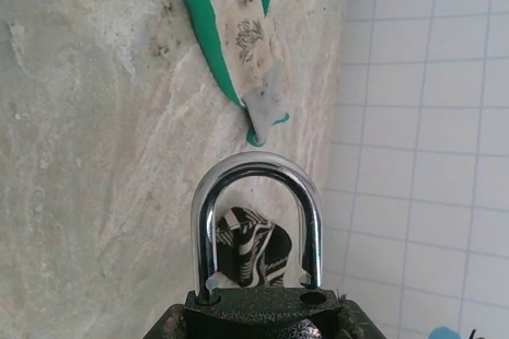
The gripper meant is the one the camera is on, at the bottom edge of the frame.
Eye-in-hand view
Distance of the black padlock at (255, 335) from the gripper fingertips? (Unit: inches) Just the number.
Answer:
0.2
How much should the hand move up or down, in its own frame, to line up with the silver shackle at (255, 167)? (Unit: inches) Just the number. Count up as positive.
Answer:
1.2
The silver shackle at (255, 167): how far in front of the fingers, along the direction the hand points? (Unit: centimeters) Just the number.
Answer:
1.8
